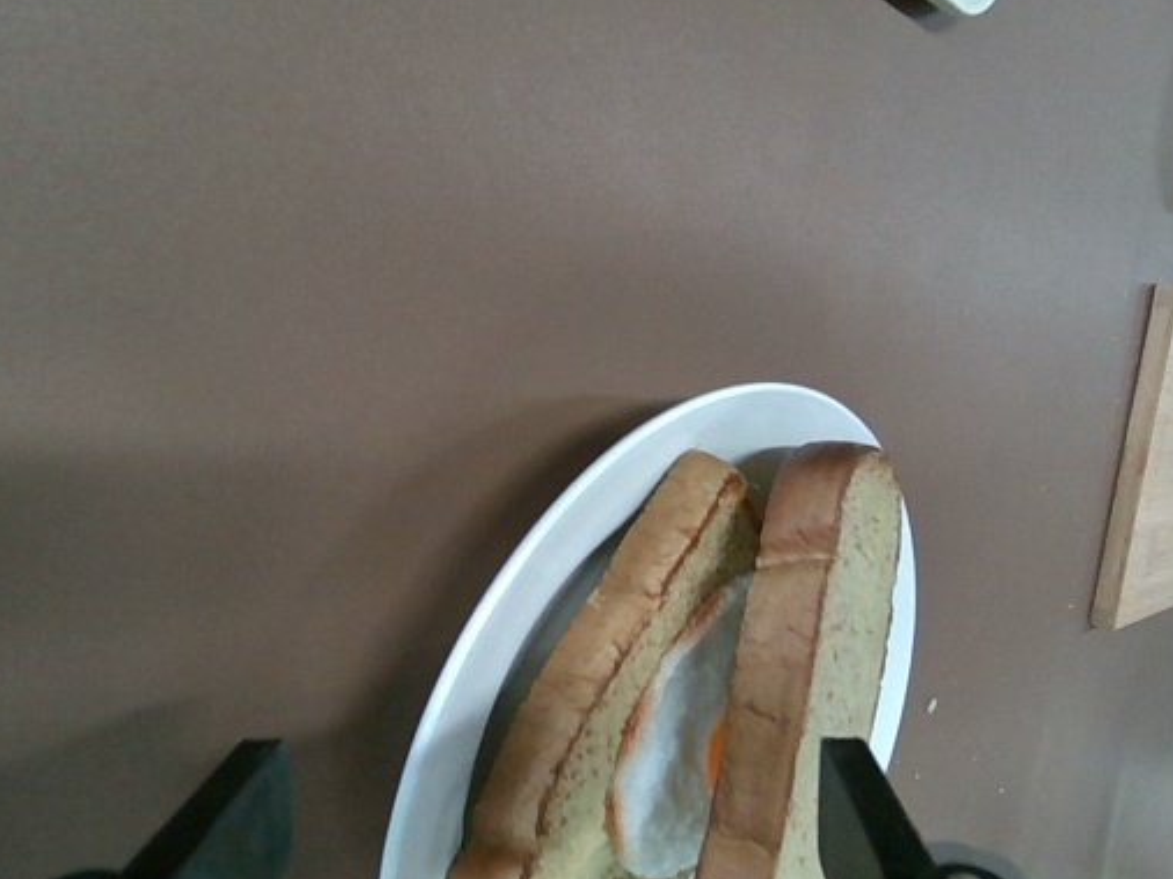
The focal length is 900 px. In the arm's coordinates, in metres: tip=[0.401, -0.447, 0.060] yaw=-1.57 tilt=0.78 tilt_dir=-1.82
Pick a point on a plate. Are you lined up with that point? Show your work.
Plate: pixel (752, 425)
Going straight down, the gripper lands at: (452, 688)
Error right in the picture ≈ 0.103 m
Error up in the picture ≈ 0.036 m
Picture right, in the arm's axes = (cos(yaw), sin(yaw)) = (cos(-1.57), sin(-1.57)) = (0.001, -1.000)
Picture up, in the arm's axes = (-sin(yaw), cos(yaw)) = (1.000, 0.001)
Move = error right × picture right + error up × picture up = 0.103 × (0.001, -1.000) + 0.036 × (1.000, 0.001) = (0.036, -0.103) m
Target = tip + move = (0.401, -0.447) + (0.036, -0.103) = (0.437, -0.550) m
Length of the move = √(0.036² + (-0.103)²) = 0.109 m
Lined up (within 0.02 m)? 0.109 ≥ 0.02, so no
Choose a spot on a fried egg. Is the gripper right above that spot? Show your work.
Fried egg: pixel (675, 731)
Going straight down, the gripper lands at: (452, 688)
Error right in the picture ≈ 0.058 m
Error up in the picture ≈ -0.034 m
Picture right, in the arm's axes = (cos(yaw), sin(yaw)) = (cos(-1.57), sin(-1.57)) = (0.001, -1.000)
Picture up, in the arm's axes = (-sin(yaw), cos(yaw)) = (1.000, 0.001)
Move = error right × picture right + error up × picture up = 0.058 × (0.001, -1.000) + (-0.034) × (1.000, 0.001) = (-0.034, -0.058) m
Target = tip + move = (0.401, -0.447) + (-0.034, -0.058) = (0.367, -0.505) m
Length of the move = √((-0.034)² + (-0.058)²) = 0.067 m
Lined up (within 0.02 m)? 0.067 ≥ 0.02, so no
